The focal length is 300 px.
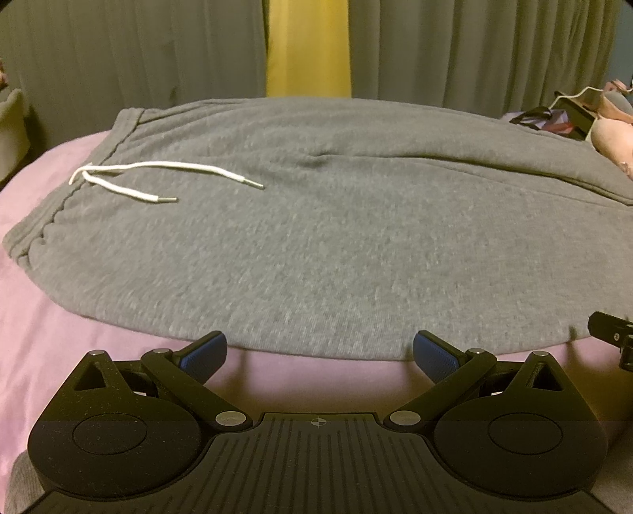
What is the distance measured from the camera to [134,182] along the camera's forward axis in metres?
0.267

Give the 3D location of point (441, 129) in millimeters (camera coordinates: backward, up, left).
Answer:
(-325, 169, -150)

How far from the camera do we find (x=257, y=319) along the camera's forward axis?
0.183m

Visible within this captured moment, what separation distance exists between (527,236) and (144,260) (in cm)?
33.9

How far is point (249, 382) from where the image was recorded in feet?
0.525

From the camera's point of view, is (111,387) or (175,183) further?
(175,183)

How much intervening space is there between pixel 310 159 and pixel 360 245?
0.114 meters

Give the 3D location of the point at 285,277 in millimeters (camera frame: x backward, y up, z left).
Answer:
(-205, -9, 25)

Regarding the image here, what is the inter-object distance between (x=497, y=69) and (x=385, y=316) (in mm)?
1070

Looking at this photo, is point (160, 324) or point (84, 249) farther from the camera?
point (84, 249)

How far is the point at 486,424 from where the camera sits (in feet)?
0.176

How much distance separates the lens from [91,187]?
261mm

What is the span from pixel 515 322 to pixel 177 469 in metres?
0.213

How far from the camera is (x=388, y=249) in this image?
0.220 metres

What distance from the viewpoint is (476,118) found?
0.333m

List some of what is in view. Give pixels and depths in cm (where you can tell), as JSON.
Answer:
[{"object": "pink sheet", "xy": [48, 316]}, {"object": "white drawstring", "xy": [126, 191], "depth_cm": 25.8}, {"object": "waistband", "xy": [127, 131], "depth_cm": 34.4}]

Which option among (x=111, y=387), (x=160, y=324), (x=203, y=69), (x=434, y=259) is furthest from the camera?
(x=203, y=69)

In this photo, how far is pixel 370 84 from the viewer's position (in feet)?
3.125
